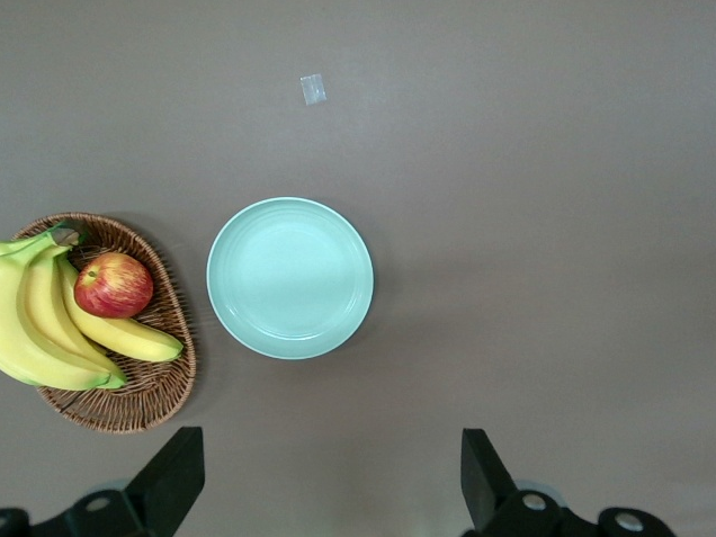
Relative to the camera, is the point at column 381, row 498 farther off than the point at column 642, row 105? Return a boolean.
Answer:
True
